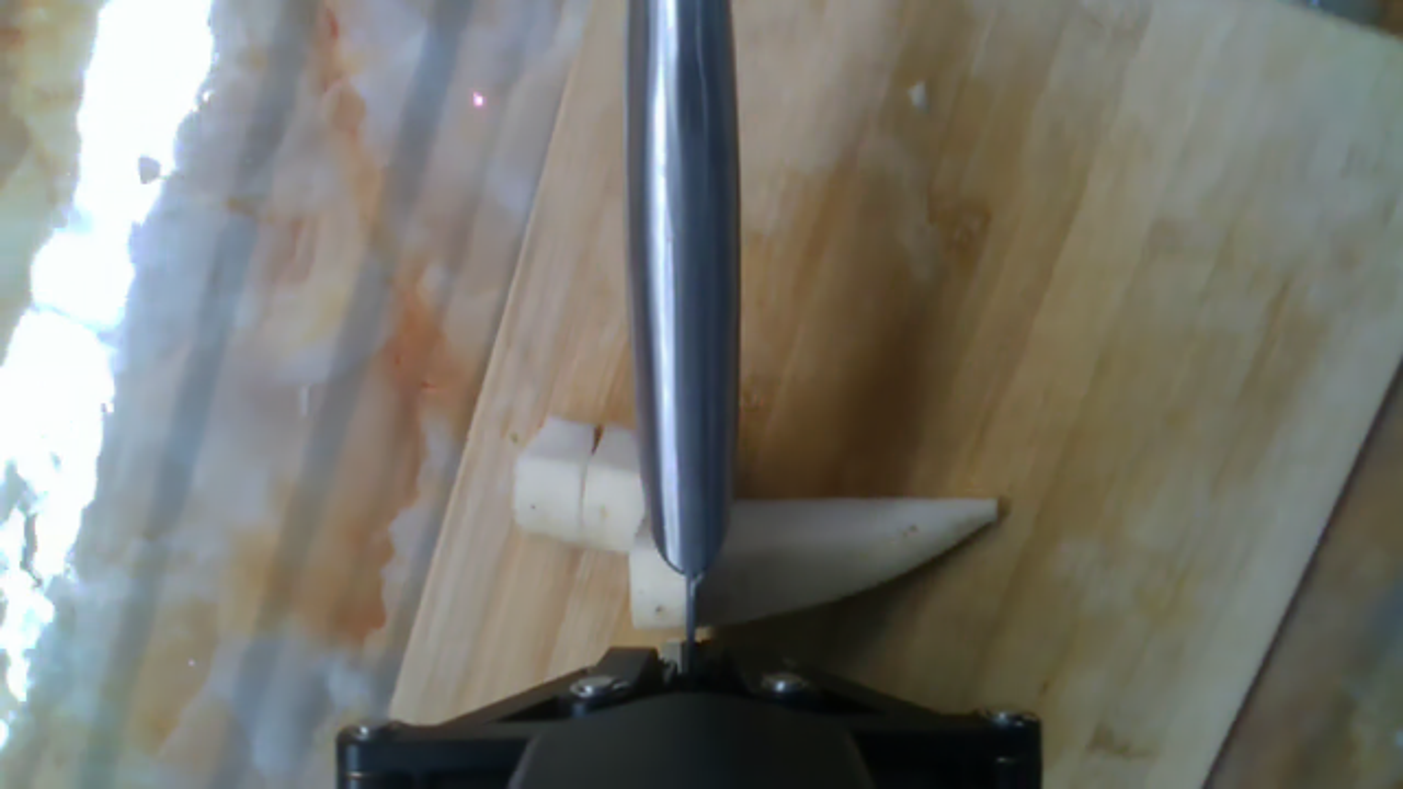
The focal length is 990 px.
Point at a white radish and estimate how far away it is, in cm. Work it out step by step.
Pixel: (549, 492)
Edge pixels: (543, 533), (559, 418)
Size in pixels = √((559 - 543)² + (533 - 418)²) = 116 px
True size ≈ 3.2 cm
Depth = focal length · true size / size in pixels = 990 · 3.2 / 116 = 27.3 cm
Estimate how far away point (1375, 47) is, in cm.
25.7
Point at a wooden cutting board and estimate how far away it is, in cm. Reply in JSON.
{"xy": [1075, 259], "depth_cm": 26.7}
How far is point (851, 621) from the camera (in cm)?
28.6
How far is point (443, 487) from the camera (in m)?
0.298
